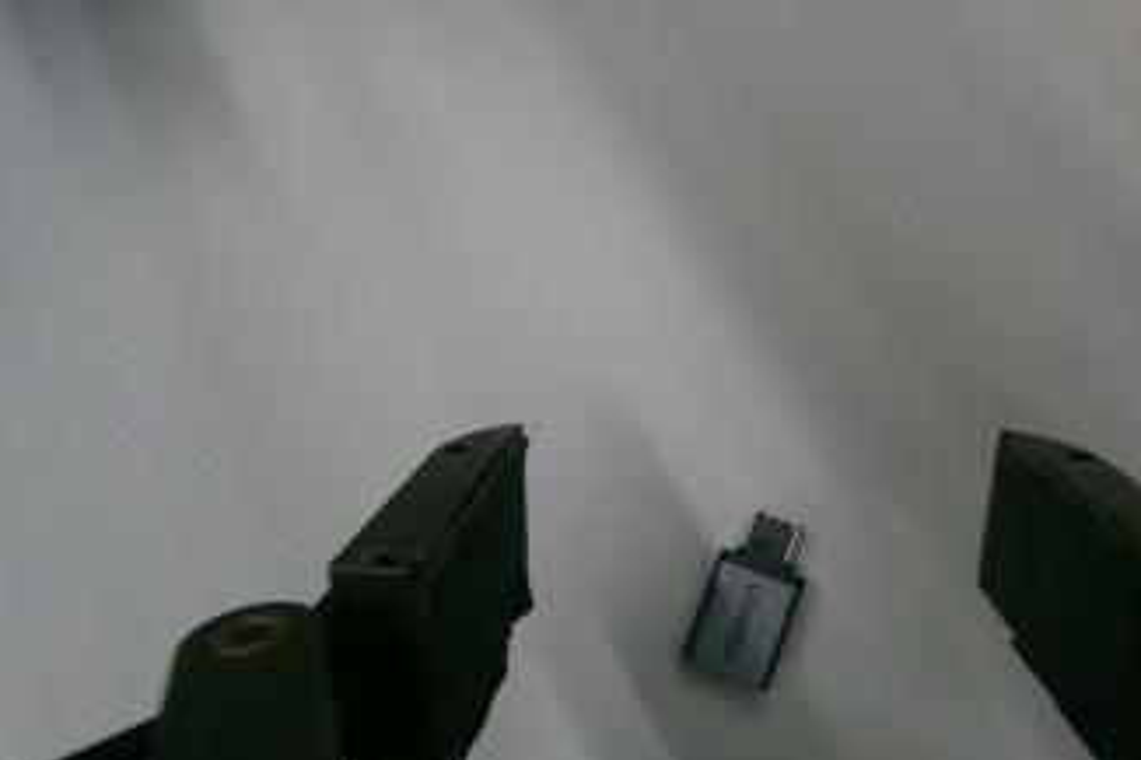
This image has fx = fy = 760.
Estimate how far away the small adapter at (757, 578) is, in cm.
11.7
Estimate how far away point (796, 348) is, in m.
0.14
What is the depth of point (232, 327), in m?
0.15
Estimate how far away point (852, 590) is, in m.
0.12
